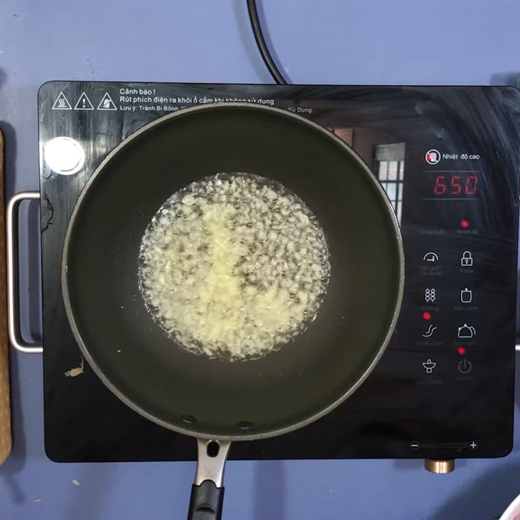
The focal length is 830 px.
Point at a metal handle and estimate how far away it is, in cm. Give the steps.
Pixel: (14, 273)
Edges: (14, 195), (18, 351)
Span in pixels = √((18 − 14)² + (351 − 195)²) = 156 px
True span ≈ 12.3 cm
Depth = focal length × true span / span in pixels = 830 × 12.3 / 156 = 65.4 cm
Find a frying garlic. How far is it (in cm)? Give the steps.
Pixel: (234, 266)
Edges: (140, 277), (327, 254)
Span in pixels = √((327 − 140)² + (277 − 254)²) = 188 px
True span ≈ 15.1 cm
Depth = focal length × true span / span in pixels = 830 × 15.1 / 188 = 66.7 cm
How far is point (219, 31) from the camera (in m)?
0.68
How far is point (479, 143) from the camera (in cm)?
65.2
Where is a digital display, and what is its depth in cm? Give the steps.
Pixel: (454, 185)
Edges: (431, 186), (478, 184)
Span in pixels = √((478 − 431)² + (186 − 184)²) = 47 px
True span ≈ 3.7 cm
Depth = focal length × true span / span in pixels = 830 × 3.7 / 47 = 65.3 cm
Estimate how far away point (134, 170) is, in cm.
61.1
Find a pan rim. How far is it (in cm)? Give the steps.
Pixel: (238, 435)
Edges: (194, 435), (269, 107)
Span in pixels = √((269 − 194)² + (435 − 107)²) = 336 px
True span ≈ 22.7 cm
Depth = focal length × true span / span in pixels = 830 × 22.7 / 336 = 56.1 cm
